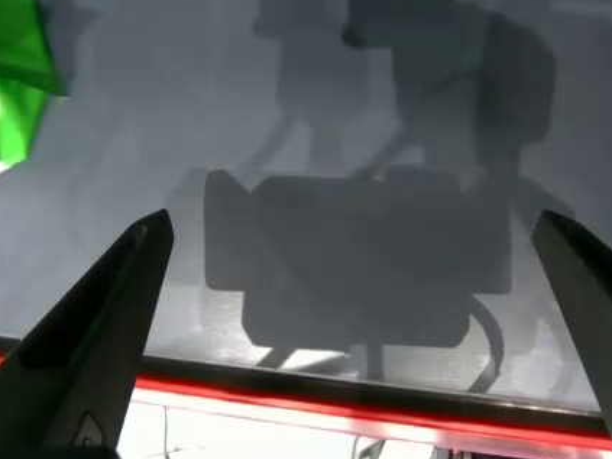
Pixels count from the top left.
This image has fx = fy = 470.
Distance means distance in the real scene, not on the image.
Prompt: Tell me the distance between the spot at pixel <298, 76> and the spot at pixel <547, 442>.
Response: 0.147 m or so.

Prompt: Compute the depth of the spot at pixel <168, 303> in camera coordinates.
Response: Looks like 0.165 m.

Prompt: Determine the distance from the spot at pixel <65, 159> to the spot at pixel <194, 197>.
Response: It comes to 0.048 m.

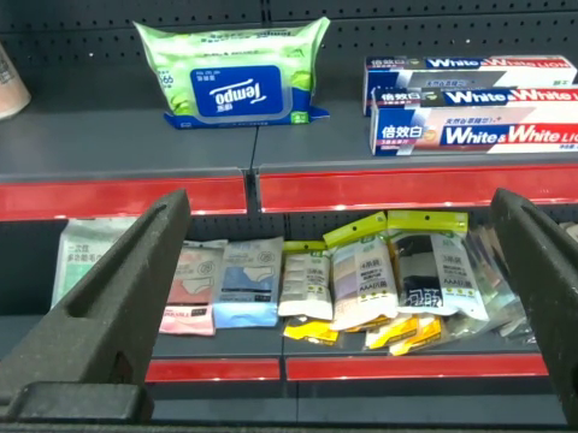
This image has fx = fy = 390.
Prompt: Tell me the distance between the spot at pixel <357, 136> and the wipes pack at <234, 70>.
Response: 0.145 m or so.

Prompt: Compute the depth of the wipes pack at <234, 70> in camera coordinates.
Response: Looks like 0.407 m.

Prompt: Determine the distance from the spot at pixel <60, 161> to the spot at pixel <154, 138>.
Response: It comes to 0.099 m.

